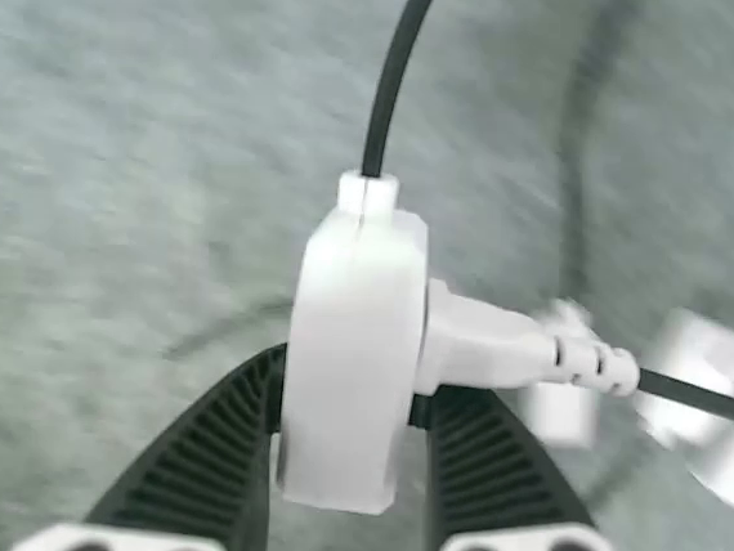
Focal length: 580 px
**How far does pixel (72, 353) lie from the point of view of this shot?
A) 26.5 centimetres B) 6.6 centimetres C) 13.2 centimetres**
A)

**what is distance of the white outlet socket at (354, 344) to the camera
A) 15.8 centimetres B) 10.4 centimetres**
B)

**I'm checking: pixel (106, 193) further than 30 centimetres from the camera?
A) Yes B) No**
B)

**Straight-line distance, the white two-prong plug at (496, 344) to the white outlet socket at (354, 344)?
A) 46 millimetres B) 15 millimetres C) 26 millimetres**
C)

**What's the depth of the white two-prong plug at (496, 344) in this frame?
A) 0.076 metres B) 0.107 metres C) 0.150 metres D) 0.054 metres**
B)

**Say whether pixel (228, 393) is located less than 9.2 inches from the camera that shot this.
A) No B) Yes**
B)

